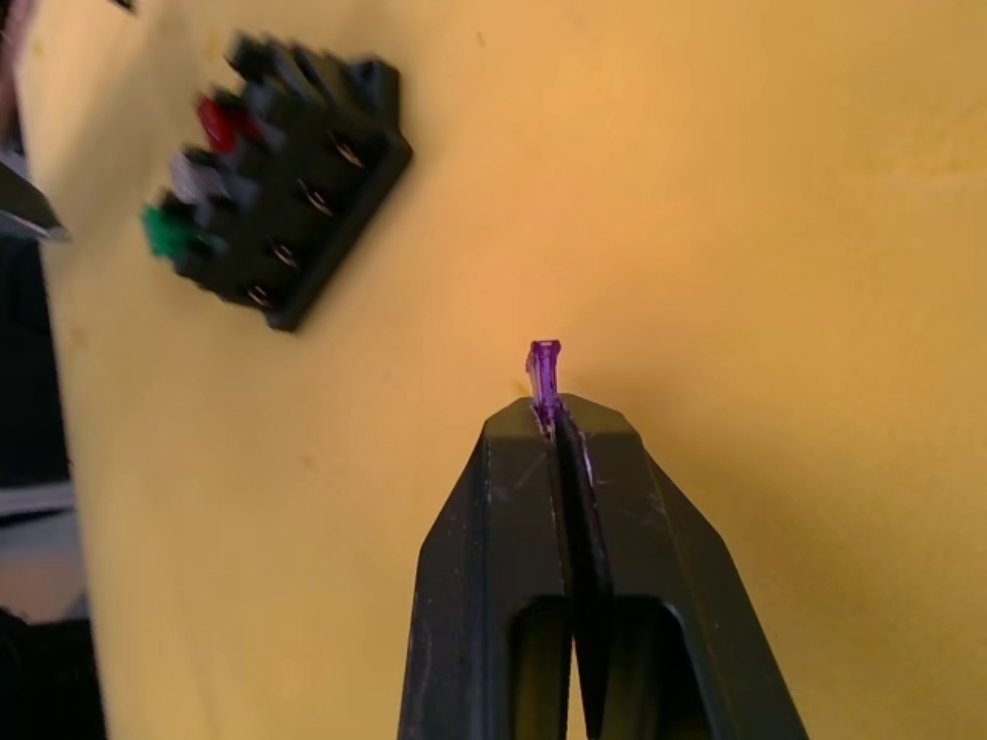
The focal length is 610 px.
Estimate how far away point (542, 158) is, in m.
0.122
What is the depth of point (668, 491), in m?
0.075
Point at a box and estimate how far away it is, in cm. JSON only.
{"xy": [286, 185], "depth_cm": 14.5}
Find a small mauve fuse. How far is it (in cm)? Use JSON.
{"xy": [545, 370], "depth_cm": 10.0}
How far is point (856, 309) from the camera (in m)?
0.083
